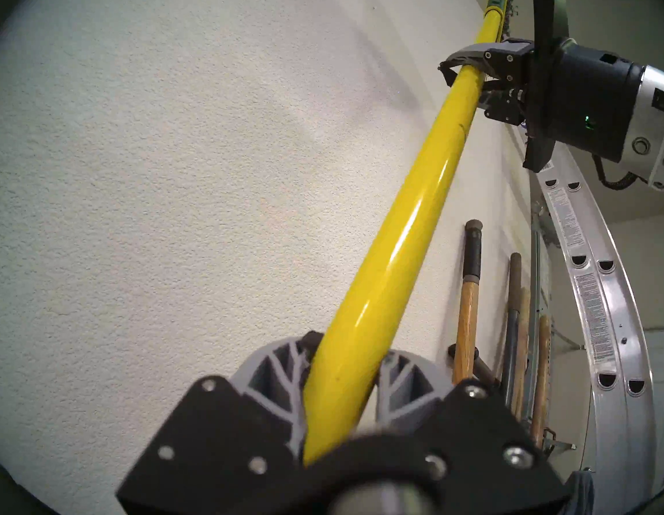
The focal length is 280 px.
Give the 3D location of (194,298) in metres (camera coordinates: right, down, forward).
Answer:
(-0.128, 0.038, 0.255)

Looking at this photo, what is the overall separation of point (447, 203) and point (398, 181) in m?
0.189

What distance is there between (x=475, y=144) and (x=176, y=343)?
913 millimetres

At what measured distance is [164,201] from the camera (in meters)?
0.247

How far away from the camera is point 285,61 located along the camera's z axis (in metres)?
0.358

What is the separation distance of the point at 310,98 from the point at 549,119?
311mm

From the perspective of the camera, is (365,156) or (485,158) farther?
(485,158)

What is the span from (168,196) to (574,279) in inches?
32.73

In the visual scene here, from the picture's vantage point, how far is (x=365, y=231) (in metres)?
0.423

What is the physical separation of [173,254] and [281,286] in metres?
0.117

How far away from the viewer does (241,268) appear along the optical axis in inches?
11.38

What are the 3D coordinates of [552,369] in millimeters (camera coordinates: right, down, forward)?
(1769, 905, 1963)

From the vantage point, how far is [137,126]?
0.234 metres

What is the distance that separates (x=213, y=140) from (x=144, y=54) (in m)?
0.114

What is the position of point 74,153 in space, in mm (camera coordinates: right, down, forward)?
(-216, -86, 197)

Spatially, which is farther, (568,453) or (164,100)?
(568,453)

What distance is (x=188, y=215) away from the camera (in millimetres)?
260

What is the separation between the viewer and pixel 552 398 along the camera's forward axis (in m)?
1.852

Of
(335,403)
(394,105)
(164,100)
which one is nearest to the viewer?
(335,403)

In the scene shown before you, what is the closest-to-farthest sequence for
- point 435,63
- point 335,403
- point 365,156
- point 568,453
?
point 335,403
point 365,156
point 435,63
point 568,453

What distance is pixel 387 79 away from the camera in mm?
522

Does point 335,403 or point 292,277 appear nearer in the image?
point 335,403

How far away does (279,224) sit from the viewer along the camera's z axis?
0.325m
